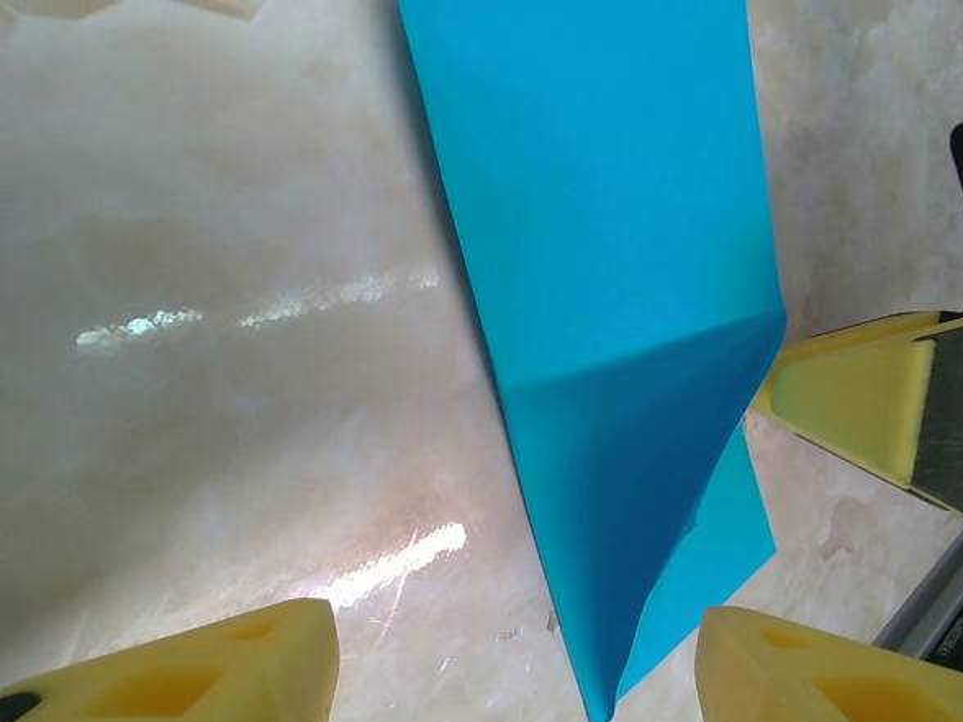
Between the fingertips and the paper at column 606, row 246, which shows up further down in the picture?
The fingertips are further down in the picture.
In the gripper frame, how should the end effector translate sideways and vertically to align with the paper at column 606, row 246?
Move the gripper 22 mm to the right and 34 mm up.
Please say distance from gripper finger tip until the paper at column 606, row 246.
The paper is 105 mm away.
